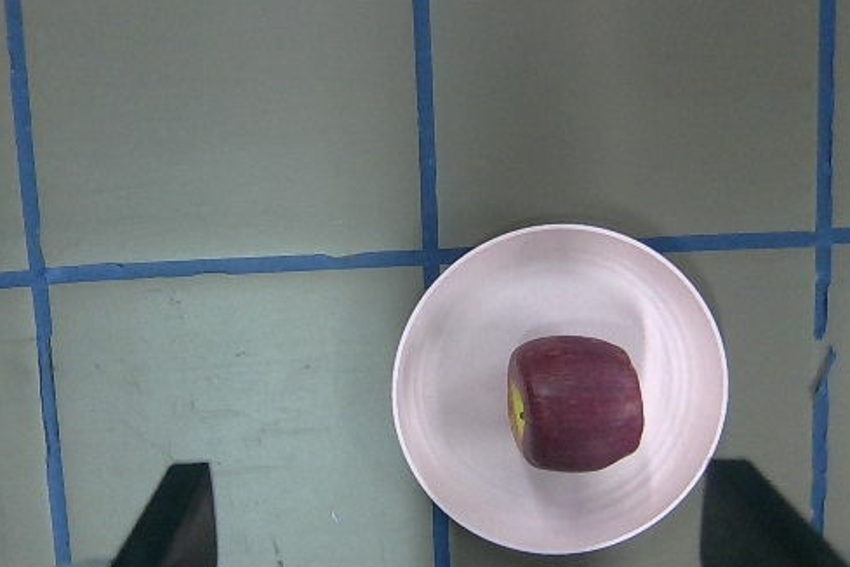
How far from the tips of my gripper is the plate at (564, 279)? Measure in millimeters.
~345 millimeters
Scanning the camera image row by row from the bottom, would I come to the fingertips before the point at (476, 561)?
No
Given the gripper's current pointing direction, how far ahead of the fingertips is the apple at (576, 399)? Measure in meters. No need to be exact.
~0.25 meters
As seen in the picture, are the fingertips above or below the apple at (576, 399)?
Below
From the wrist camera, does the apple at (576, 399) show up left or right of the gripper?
Right
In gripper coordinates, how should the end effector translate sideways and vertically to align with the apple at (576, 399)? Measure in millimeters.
Right by 75 millimeters, down by 74 millimeters
